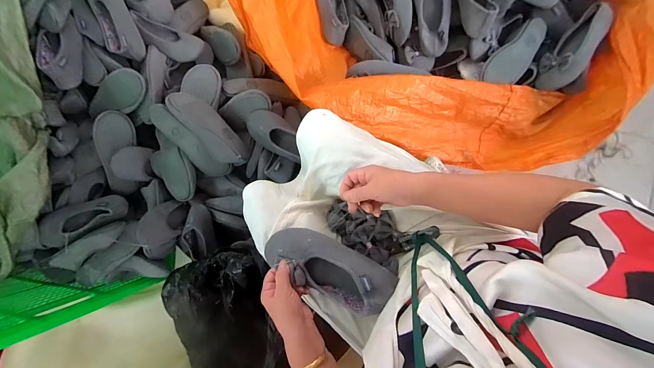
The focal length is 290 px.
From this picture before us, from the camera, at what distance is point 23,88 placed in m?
0.723

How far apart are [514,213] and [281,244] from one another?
0.361 m

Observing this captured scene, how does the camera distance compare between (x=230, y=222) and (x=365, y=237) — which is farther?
(x=230, y=222)

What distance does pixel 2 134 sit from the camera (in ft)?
2.269

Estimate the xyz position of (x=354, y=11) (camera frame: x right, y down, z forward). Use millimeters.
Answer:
(86, -538, 903)

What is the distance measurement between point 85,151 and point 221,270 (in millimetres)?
539

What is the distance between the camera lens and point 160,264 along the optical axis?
0.905 m

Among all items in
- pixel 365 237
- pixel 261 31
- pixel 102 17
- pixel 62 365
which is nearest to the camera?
pixel 365 237

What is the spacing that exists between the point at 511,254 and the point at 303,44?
2.506 ft

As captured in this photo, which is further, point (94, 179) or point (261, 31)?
point (94, 179)

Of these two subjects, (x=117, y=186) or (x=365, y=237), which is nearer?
(x=365, y=237)

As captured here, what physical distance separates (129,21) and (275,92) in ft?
1.444

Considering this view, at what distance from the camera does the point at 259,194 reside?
0.565m

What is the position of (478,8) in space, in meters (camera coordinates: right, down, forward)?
(0.376, -0.433, 0.717)

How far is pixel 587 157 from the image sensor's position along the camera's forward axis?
33.54 inches

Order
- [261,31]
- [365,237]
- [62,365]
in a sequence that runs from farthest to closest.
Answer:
1. [62,365]
2. [261,31]
3. [365,237]

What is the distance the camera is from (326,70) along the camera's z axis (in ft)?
2.901

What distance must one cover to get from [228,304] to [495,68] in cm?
95.1

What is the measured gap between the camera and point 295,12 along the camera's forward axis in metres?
0.886

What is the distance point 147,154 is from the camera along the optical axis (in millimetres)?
881

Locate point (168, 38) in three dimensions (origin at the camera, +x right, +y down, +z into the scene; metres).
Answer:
(-0.476, -0.436, 0.866)

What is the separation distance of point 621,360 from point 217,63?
105.6 centimetres

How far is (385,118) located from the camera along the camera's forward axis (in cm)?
77.3
